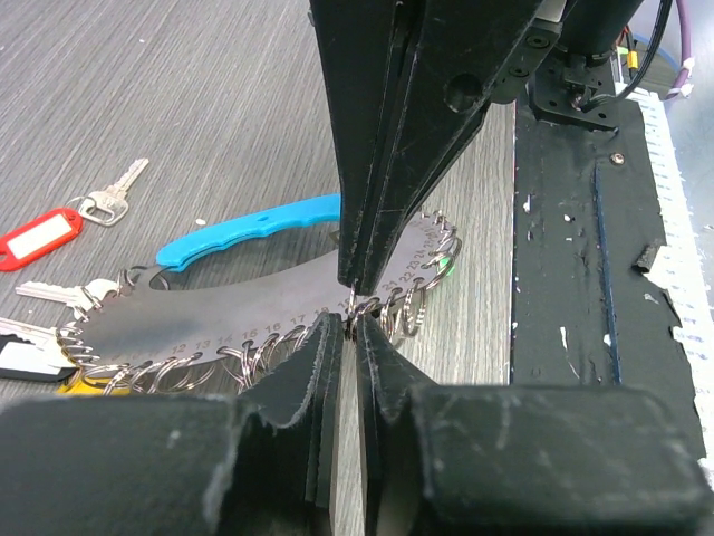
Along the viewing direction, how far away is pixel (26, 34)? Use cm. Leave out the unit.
31.2
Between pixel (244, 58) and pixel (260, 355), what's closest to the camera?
pixel (260, 355)
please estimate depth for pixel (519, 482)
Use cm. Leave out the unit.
3.0
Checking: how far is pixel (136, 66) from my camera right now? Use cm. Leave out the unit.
31.1
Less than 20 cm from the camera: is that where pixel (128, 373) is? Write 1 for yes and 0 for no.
1
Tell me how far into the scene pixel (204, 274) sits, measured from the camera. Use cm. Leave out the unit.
24.2
